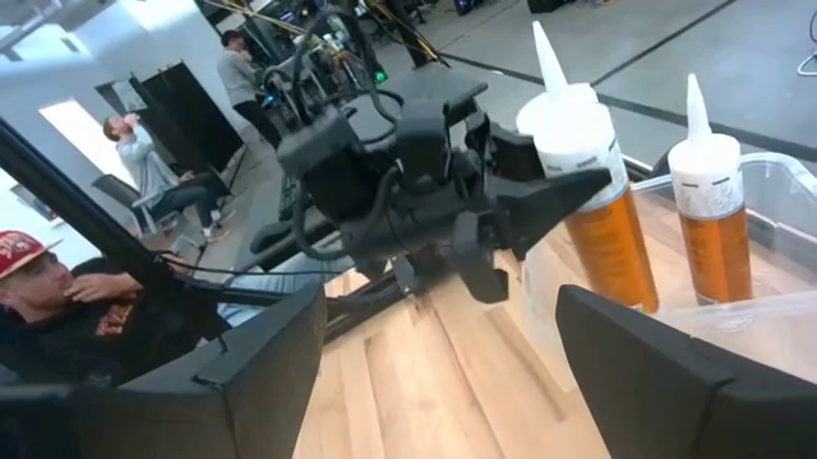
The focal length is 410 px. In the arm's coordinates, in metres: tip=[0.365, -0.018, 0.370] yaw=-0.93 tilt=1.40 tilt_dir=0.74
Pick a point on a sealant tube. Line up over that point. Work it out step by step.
Sealant tube: pixel (613, 249)
Where the gripper would land: below the image
Offset right in the image ≈ 0.081 m
Offset up in the image ≈ 0.184 m
Image right, in the arm's axes = (cos(yaw), sin(yaw)) = (cos(-0.93), sin(-0.93)) = (0.598, -0.802)
Image up, in the arm's axes = (-sin(yaw), cos(yaw)) = (0.802, 0.598)
Move = offset right * image right + offset up * image up = 0.081 * (0.598, -0.802) + 0.184 * (0.802, 0.598) = (0.196, 0.045) m
Target = tip + move = (0.365, -0.018) + (0.196, 0.045) = (0.561, 0.027) m
Distance to move = sqrt(0.196^2 + 0.045^2) = 0.201 m
Lined up before the move (within 0.02 m)? 0.201 >= 0.02, so no
